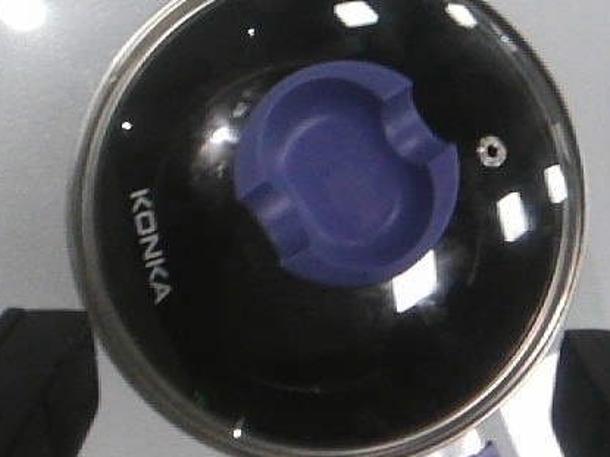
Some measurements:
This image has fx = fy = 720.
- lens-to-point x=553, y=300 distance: 241 millimeters
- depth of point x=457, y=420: 235 millimeters
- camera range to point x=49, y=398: 88 millimeters
